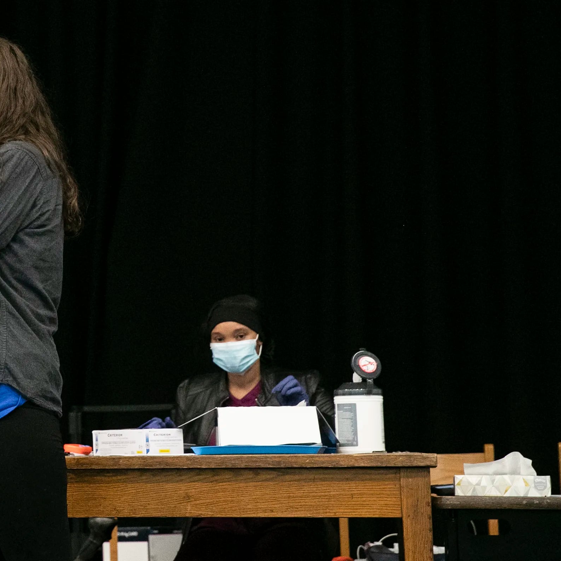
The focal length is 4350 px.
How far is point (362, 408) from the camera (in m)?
11.688
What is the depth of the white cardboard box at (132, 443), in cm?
1173.7
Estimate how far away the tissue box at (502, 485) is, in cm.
1158.7
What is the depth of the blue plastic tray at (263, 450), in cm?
1164.6
